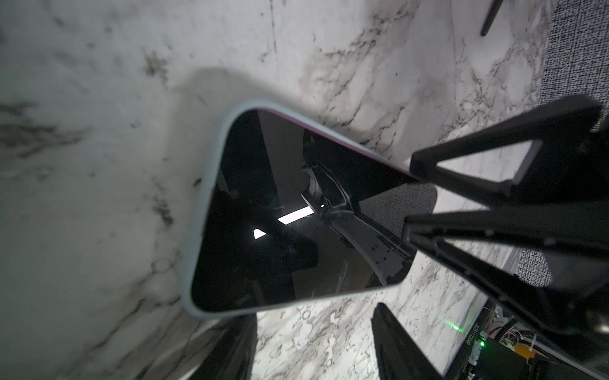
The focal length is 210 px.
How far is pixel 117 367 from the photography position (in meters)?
0.070

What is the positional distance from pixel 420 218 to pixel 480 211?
0.87 inches

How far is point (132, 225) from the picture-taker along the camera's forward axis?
0.215 ft

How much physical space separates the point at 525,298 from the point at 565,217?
0.043 metres

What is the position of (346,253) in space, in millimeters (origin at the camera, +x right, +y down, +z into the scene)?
(18, 29, 112)

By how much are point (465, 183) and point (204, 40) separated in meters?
0.152

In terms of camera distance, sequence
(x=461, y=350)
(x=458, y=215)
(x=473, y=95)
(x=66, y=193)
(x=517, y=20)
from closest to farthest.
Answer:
(x=66, y=193)
(x=458, y=215)
(x=473, y=95)
(x=517, y=20)
(x=461, y=350)

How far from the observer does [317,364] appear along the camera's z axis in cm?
13.2

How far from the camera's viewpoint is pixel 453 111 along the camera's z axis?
18.0 centimetres

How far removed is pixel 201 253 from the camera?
71 mm

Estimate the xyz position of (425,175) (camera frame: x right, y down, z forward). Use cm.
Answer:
(7.2, -1.2, 13.7)

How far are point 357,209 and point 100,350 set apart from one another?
0.106m

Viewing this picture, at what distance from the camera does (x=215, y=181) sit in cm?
6.9

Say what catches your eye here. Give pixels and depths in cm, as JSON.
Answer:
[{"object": "phone", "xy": [297, 214], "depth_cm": 8.9}, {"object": "pale case", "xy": [199, 226], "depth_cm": 7.0}]

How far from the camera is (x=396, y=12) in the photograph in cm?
11.7

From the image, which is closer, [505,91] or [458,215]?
[458,215]

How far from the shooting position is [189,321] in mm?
81

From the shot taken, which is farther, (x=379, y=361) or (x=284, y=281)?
(x=284, y=281)
